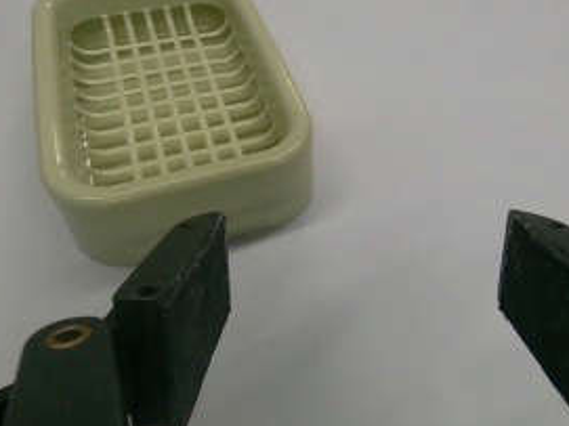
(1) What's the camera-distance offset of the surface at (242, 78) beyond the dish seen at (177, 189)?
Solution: Approx. 5.1 centimeters.
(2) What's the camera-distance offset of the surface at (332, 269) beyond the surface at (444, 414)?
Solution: Approx. 2.7 centimeters.
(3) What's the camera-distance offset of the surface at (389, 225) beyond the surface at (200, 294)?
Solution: Approx. 8.4 centimeters.
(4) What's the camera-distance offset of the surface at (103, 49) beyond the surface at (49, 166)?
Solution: Approx. 5.6 centimeters.
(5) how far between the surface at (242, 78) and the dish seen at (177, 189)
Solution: Approx. 7.2 centimeters.
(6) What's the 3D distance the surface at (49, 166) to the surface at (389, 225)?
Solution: Approx. 11.4 centimeters.
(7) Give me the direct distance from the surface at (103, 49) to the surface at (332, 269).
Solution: Approx. 13.4 centimeters.
